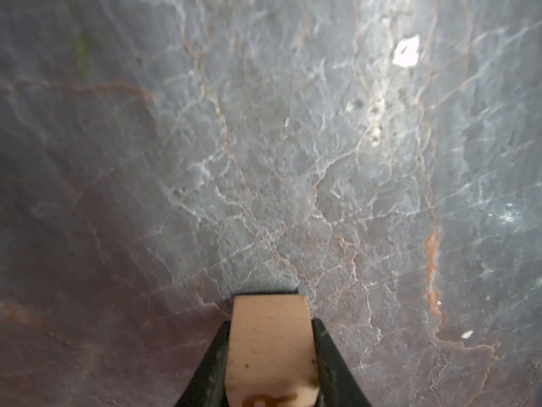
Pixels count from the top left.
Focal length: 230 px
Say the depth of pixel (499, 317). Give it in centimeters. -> 12.1 centimeters from the camera.
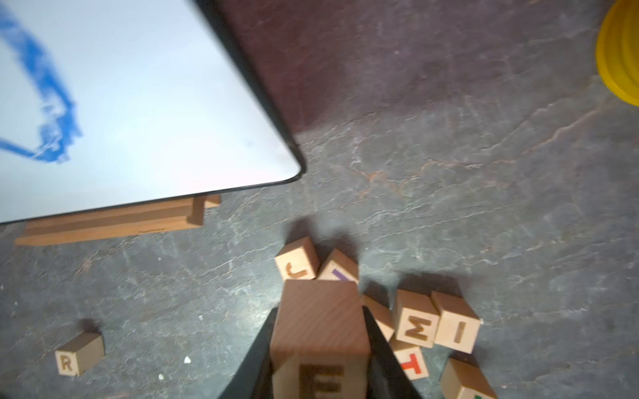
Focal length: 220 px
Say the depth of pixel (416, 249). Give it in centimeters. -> 21.1 centimeters from the camera.
